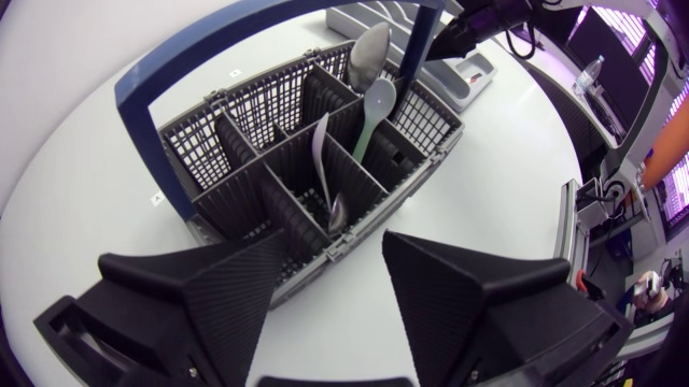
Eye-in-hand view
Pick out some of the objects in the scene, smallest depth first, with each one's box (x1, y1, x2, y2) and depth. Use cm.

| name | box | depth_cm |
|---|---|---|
| metal spoon | [348, 22, 390, 92] | 12.2 |
| metal spoon | [328, 192, 349, 238] | 13.2 |
| metal spoon | [311, 113, 332, 210] | 16.1 |
| gray cutlery basket | [159, 42, 463, 307] | 16.9 |
| metal spoon | [352, 78, 396, 163] | 17.8 |

